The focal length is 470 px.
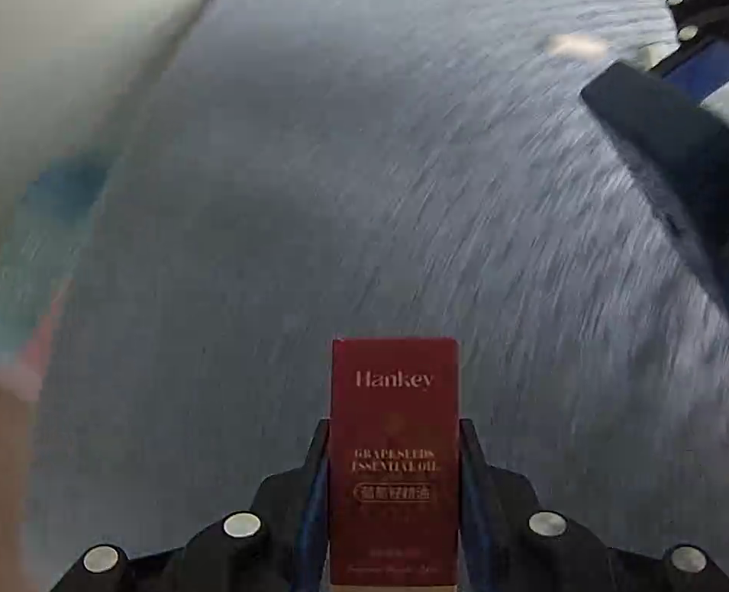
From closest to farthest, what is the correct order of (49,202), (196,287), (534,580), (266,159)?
(534,580)
(196,287)
(266,159)
(49,202)

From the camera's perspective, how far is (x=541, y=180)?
0.854ft

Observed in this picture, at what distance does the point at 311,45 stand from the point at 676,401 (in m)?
0.371

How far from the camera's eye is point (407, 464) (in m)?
0.091

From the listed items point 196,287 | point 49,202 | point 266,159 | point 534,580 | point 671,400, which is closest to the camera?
point 534,580

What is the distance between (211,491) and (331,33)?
0.362m

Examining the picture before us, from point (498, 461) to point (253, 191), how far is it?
0.208 metres

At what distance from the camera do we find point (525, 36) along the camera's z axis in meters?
0.340

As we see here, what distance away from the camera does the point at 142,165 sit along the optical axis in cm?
31.0

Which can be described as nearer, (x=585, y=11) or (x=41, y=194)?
(x=585, y=11)

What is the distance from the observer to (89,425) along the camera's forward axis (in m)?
0.219

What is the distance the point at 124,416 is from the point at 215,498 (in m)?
0.070

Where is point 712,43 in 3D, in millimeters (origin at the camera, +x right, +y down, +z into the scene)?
(101, -79, 96)

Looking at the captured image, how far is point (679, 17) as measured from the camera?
0.101m

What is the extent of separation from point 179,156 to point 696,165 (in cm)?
31.6

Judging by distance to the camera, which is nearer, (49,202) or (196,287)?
(196,287)

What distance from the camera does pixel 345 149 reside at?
11.31 inches

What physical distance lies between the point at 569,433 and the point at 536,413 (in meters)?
0.019

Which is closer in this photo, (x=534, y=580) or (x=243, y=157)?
(x=534, y=580)

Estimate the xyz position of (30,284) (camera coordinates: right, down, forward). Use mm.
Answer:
(-612, -32, 699)

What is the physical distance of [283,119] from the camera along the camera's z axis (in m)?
0.310

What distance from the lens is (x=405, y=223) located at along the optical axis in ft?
0.833

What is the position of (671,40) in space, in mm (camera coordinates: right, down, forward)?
(297, -264, 342)
